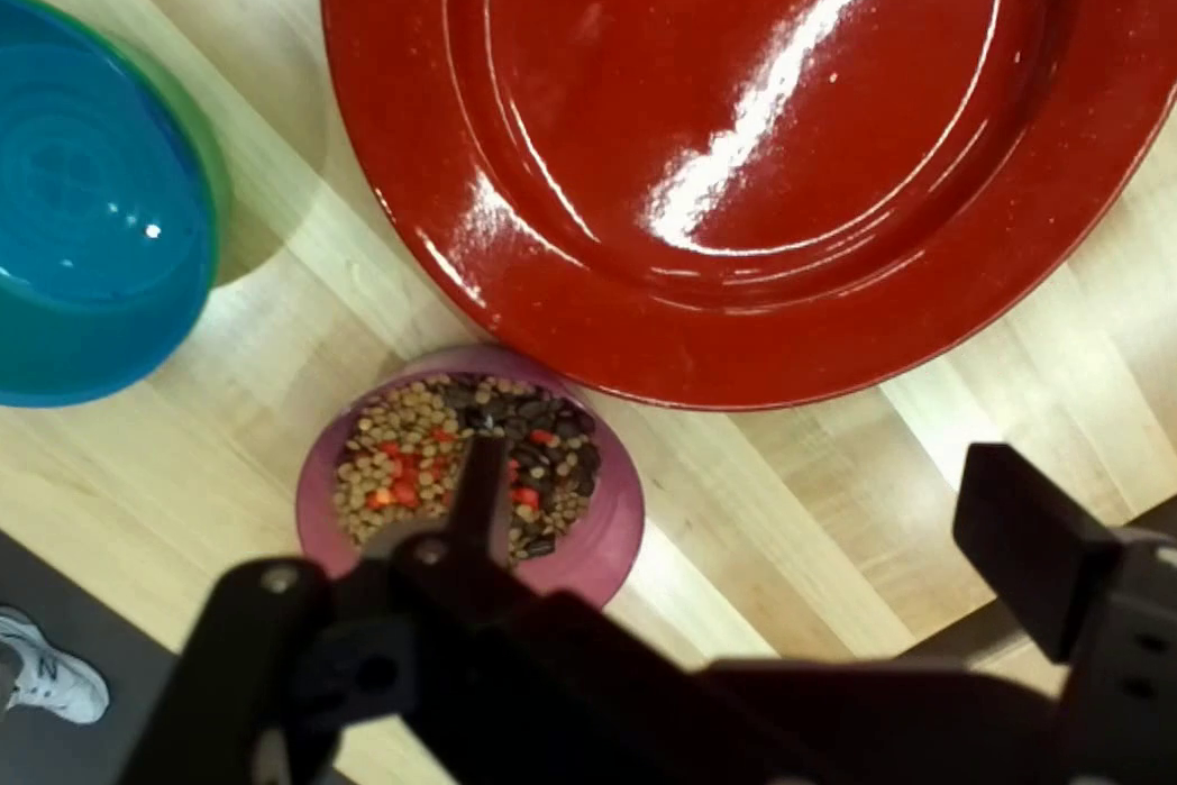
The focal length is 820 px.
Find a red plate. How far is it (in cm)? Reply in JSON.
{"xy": [819, 167], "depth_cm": 27.5}
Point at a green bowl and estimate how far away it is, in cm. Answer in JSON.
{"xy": [34, 211], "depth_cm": 26.0}
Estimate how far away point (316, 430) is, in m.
0.310
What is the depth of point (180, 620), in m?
0.343
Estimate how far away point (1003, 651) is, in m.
0.377
